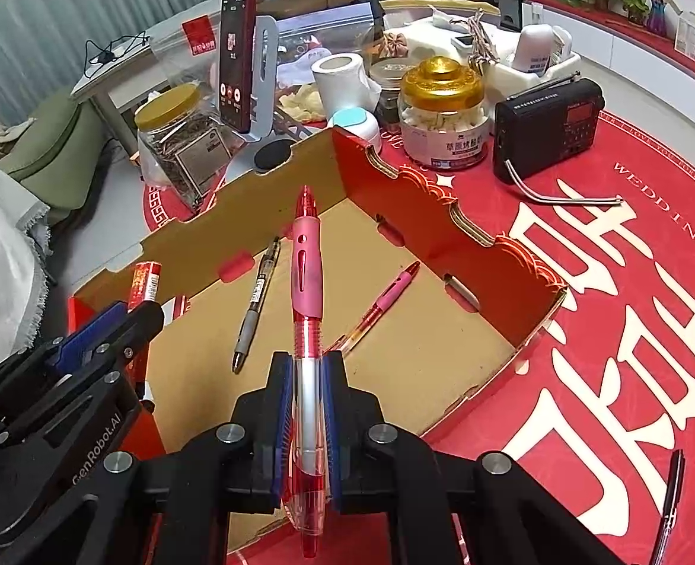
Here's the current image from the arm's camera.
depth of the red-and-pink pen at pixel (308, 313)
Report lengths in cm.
12.4 cm.
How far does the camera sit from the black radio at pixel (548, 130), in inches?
12.2 in.
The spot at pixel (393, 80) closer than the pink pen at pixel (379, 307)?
No.
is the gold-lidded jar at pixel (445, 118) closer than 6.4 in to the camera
No.
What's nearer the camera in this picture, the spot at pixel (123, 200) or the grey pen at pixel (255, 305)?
The grey pen at pixel (255, 305).
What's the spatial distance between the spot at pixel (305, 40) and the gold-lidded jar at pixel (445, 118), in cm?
24.9 cm.
